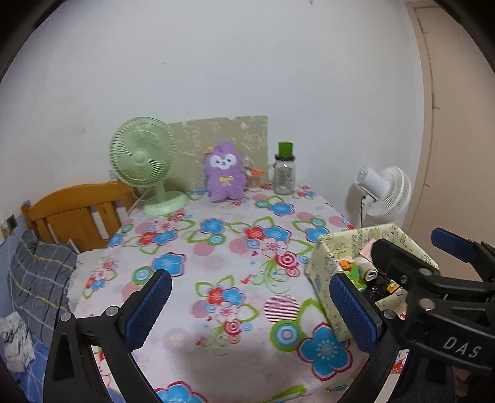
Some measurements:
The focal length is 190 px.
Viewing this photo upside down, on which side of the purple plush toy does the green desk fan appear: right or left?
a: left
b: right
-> b: right
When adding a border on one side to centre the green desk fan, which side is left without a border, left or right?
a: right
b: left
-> a: right
